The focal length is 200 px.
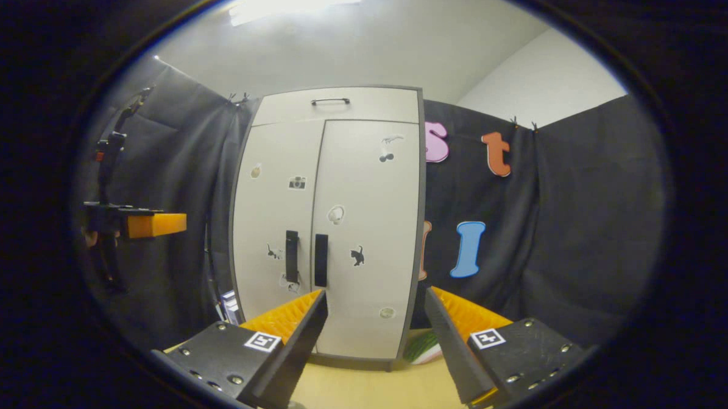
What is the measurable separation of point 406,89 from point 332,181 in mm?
398

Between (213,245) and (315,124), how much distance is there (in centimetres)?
76.7

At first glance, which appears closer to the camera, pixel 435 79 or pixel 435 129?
pixel 435 129

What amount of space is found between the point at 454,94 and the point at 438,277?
7.501ft

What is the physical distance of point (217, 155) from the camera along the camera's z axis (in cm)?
71.2

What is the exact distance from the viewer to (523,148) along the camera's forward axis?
78.8 centimetres

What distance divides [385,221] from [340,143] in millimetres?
251

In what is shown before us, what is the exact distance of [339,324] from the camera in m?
0.437

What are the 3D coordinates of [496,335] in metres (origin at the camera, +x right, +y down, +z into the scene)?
(0.061, 0.069, 0.055)

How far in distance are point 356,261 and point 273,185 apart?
300mm

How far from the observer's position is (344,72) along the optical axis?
164.4 cm

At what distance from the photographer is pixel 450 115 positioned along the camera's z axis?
83.7 cm

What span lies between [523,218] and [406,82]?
1.980 m

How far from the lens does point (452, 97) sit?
1.892 meters

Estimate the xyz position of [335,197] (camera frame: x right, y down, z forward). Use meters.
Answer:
(-0.067, -0.019, 0.461)

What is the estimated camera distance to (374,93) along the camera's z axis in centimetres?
49.5

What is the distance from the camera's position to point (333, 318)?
0.439 m

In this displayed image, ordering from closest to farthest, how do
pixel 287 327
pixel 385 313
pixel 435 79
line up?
pixel 287 327
pixel 385 313
pixel 435 79

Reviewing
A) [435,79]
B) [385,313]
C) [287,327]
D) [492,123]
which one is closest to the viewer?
[287,327]

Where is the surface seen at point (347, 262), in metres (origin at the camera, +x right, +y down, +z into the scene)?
(-0.041, 0.156, 0.449)

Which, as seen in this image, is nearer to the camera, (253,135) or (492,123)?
(253,135)

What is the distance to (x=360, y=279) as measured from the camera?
0.445 metres

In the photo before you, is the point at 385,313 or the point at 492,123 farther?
the point at 492,123
